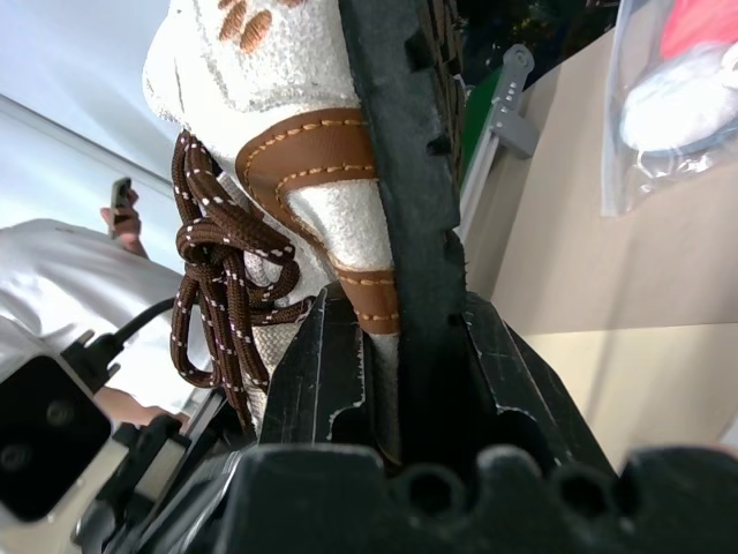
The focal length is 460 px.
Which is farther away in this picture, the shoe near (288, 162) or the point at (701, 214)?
point at (701, 214)
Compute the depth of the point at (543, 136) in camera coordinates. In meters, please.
0.525
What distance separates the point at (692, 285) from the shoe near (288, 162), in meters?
0.300
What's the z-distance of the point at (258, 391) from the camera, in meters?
0.128
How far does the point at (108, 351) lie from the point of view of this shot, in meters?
0.171
